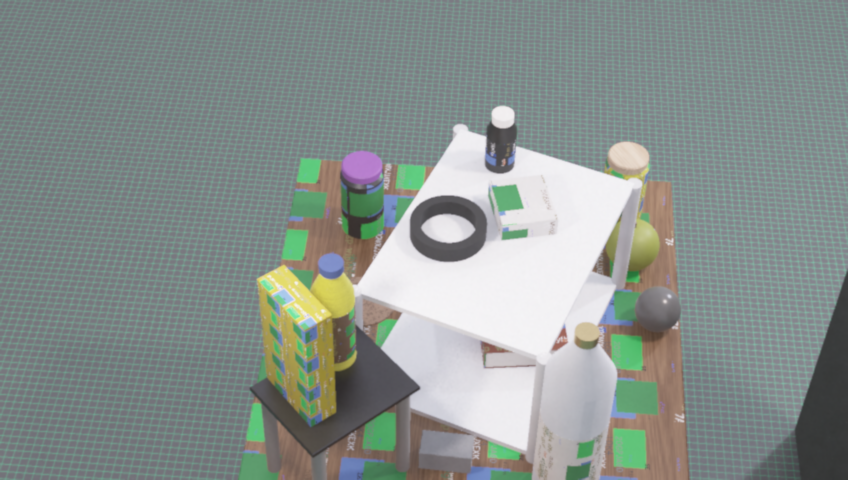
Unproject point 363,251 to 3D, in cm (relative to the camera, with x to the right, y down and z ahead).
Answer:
(-9.3, 1.8, 224.1)

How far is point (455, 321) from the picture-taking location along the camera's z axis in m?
1.868

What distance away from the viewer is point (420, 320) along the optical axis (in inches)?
84.03

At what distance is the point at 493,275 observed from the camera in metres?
1.925

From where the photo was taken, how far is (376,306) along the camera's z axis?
2.159 meters

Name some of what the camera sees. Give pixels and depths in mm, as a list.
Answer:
- box [297,345]: 1705 mm
- ball [657,309]: 2091 mm

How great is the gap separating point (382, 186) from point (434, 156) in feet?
3.752

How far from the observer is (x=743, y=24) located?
145.44 inches

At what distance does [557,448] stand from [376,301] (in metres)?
0.298

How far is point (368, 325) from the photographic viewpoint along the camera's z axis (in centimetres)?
213.5

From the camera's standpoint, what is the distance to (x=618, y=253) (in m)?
2.144

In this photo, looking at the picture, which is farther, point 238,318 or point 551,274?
point 238,318

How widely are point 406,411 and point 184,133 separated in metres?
1.666

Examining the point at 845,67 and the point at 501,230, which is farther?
the point at 845,67

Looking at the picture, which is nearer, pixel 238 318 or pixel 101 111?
pixel 238 318

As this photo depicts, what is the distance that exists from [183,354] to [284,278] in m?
1.258

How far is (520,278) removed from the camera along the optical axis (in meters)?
1.922

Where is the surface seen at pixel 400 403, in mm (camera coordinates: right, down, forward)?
(-30, 207, 1853)
